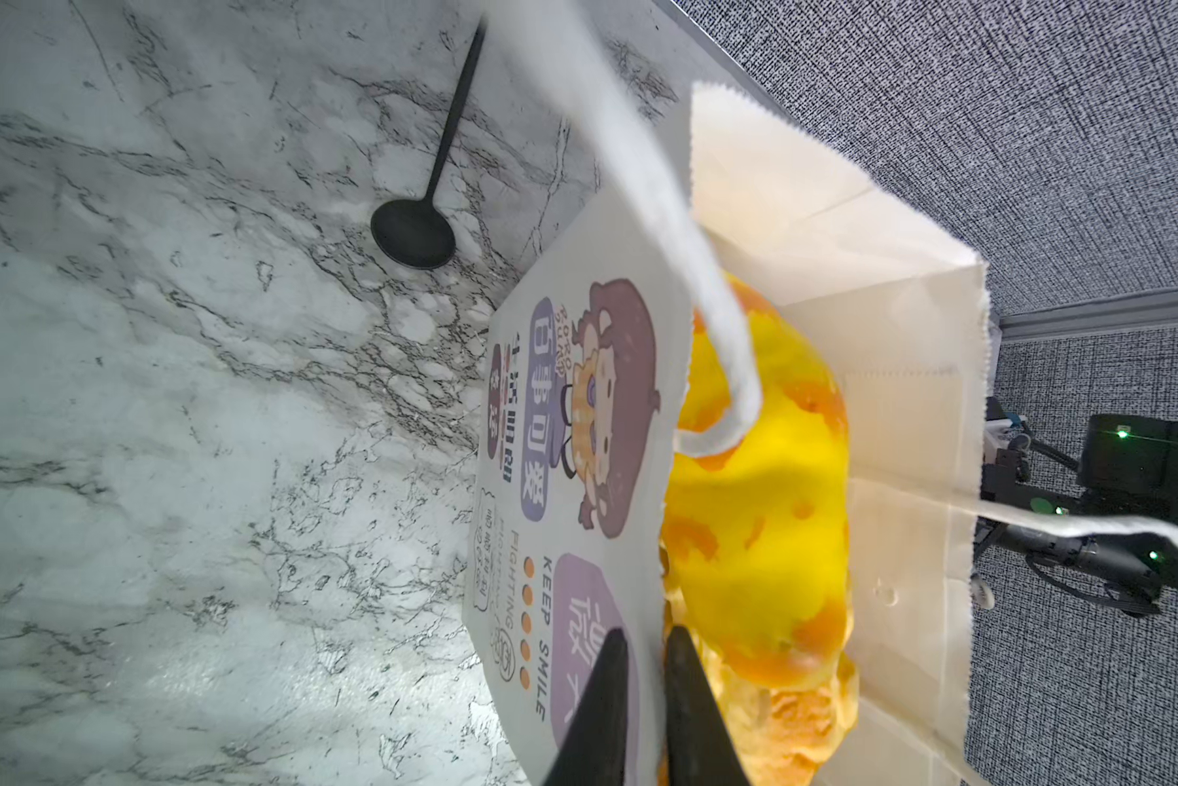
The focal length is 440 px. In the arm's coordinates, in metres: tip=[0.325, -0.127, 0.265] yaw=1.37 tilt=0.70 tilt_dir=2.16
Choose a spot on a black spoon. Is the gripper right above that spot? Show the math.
Black spoon: at (413, 236)
Spot straight below the gripper: (579, 601)
Offset right in the image ≈ -0.026 m
Offset up in the image ≈ 0.156 m
Image right, in the arm's axes = (cos(yaw), sin(yaw)) = (cos(1.37), sin(1.37)) = (0.199, 0.980)
Image up, in the arm's axes = (-sin(yaw), cos(yaw)) = (-0.980, 0.199)
Move = offset right × image right + offset up × image up = -0.026 × (0.199, 0.980) + 0.156 × (-0.980, 0.199) = (-0.158, 0.006) m
Target = tip + move = (0.325, -0.127) + (-0.158, 0.006) = (0.167, -0.121) m
Distance to move = √((-0.158)² + 0.006²) = 0.158 m
Lined up (within 0.02 m)? 0.158 ≥ 0.02, so no
